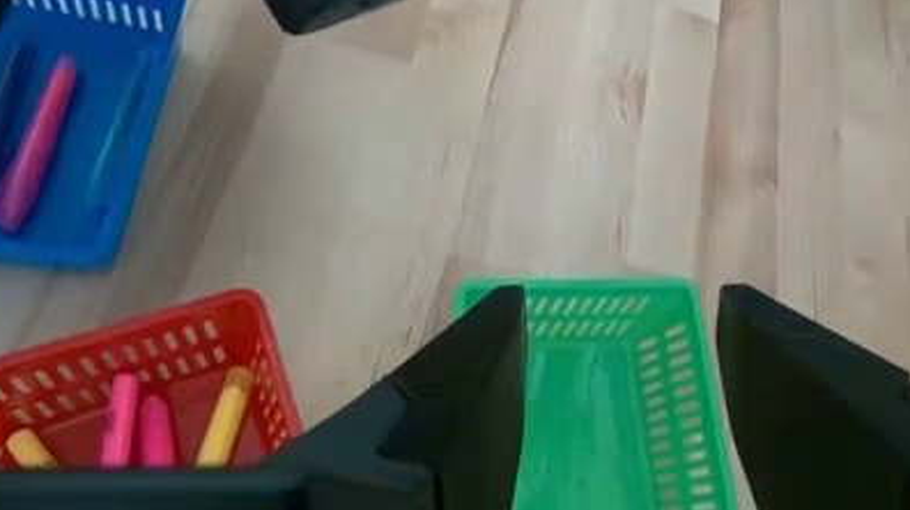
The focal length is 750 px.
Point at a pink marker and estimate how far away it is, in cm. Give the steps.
Pixel: (26, 175)
Endpoints: (3, 228), (71, 57)
Apparent span = √((71 − 3)² + (228 − 57)²) = 184 px
Physical span ≈ 8.6 cm
Distance from the camera = focal length × physical span / apparent span = 750 × 8.6 / 184 = 35.1 cm
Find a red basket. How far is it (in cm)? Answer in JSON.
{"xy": [40, 387], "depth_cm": 26.8}
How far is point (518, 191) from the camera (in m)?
0.403
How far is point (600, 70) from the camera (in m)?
0.455
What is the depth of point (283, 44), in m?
0.397
